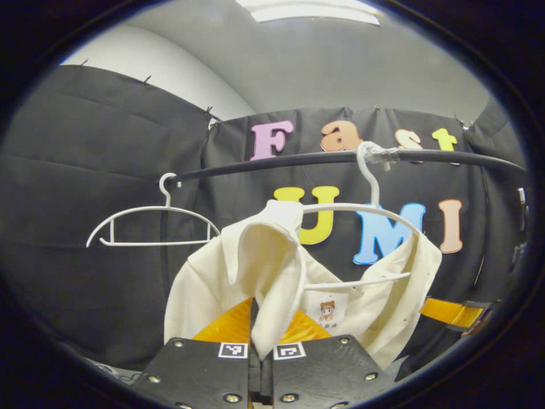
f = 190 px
I'd like the distance from the camera to the black rail located at (294,161). about 0.276 metres
The cream shirt located at (260,272) vs pixel (305,191): is the first one farther from the camera? (Y/N) N
How long would a straight line from the cream shirt located at (260,272) to the black rail located at (294,161) be? about 0.202 metres
Pixel (231,323) is how far from the camera? about 0.094 metres
is the camera less than 0.4 metres away from pixel (321,235)
(Y/N) N
Along the optical axis, what's the offset from pixel (271,312) to pixel (355,103)? about 1.893 metres
